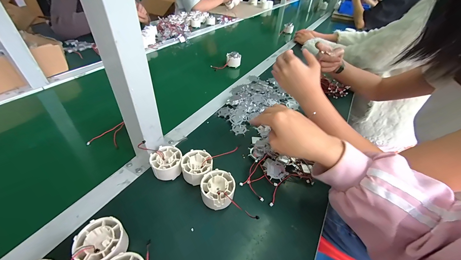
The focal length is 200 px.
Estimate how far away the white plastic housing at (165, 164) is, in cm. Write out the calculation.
Edges: (165, 145), (165, 180)
Real size ≈ 6.1 cm
Size in the image = 180 - 145 = 35 px
Depth = focal length · real size / size in the image = 200 · 6.1 / 35 = 34.9 cm
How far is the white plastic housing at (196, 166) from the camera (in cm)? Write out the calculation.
Edges: (196, 149), (196, 185)
Real size ≈ 6.2 cm
Size in the image = 185 - 149 = 36 px
Depth = focal length · real size / size in the image = 200 · 6.2 / 36 = 34.4 cm
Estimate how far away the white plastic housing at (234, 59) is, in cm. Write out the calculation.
Edges: (234, 51), (234, 68)
Real size ≈ 6.0 cm
Size in the image = 68 - 51 = 17 px
Depth = focal length · real size / size in the image = 200 · 6.0 / 17 = 70.6 cm
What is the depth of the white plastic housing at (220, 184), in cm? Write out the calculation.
Edges: (216, 168), (216, 210)
Real size ≈ 6.6 cm
Size in the image = 210 - 168 = 42 px
Depth = focal length · real size / size in the image = 200 · 6.6 / 42 = 31.4 cm
